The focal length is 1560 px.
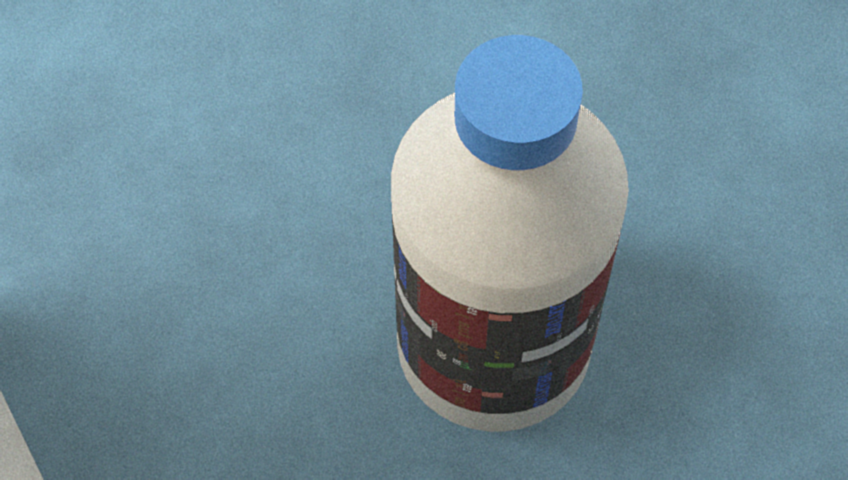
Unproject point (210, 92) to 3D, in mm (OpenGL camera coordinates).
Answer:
(-74, 51, -540)

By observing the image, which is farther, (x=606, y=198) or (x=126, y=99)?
(x=126, y=99)

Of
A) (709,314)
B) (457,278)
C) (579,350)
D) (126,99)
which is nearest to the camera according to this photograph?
(457,278)

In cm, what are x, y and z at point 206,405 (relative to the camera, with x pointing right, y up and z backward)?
(-6.8, -5.2, -48.7)

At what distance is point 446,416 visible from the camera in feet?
1.585

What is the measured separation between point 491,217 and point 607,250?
3.7 centimetres

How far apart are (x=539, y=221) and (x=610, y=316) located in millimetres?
126

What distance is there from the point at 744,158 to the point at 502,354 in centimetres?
14.4

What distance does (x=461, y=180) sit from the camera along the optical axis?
0.382 metres

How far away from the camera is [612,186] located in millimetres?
397

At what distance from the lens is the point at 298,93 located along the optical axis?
1.772ft

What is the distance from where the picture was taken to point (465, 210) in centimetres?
38.4

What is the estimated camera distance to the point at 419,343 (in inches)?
17.71

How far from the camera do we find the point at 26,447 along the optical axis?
473mm

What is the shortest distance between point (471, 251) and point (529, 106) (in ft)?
0.144

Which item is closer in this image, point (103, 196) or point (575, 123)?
point (575, 123)

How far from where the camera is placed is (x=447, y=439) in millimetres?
482
